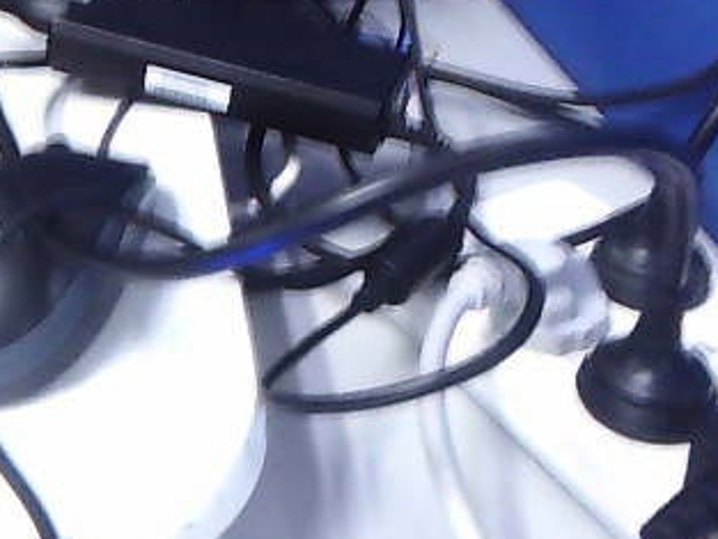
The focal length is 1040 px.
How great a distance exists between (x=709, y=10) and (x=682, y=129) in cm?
4.7

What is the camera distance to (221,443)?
241 mm

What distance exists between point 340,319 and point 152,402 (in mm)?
86

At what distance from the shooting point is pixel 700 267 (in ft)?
1.10

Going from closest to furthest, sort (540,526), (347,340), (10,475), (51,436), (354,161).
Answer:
(10,475) < (51,436) < (540,526) < (347,340) < (354,161)

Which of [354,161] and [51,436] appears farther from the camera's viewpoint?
[354,161]

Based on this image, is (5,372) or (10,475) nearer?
(10,475)

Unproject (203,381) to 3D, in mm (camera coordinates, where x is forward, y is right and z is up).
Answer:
(257, -38, -28)

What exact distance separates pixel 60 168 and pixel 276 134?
12.8 centimetres

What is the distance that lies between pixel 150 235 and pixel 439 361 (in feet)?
0.28

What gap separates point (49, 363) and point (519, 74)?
1.258 feet

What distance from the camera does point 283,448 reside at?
0.32 metres

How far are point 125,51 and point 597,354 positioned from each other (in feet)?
0.65

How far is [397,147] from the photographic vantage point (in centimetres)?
41.3

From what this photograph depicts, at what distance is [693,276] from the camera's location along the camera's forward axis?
0.33m

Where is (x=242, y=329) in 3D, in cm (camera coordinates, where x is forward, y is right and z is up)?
(27.3, -3.1, -1.6)

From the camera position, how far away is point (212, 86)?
1.224 feet

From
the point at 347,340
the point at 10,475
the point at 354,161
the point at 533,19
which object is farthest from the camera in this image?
the point at 533,19

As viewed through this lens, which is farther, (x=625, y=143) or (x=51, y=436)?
(x=51, y=436)

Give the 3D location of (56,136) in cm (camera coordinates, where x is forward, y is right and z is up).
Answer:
(36.6, -10.8, 4.8)

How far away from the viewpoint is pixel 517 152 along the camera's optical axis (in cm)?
18.9

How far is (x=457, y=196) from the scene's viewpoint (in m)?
0.35

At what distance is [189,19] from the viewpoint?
1.305 ft
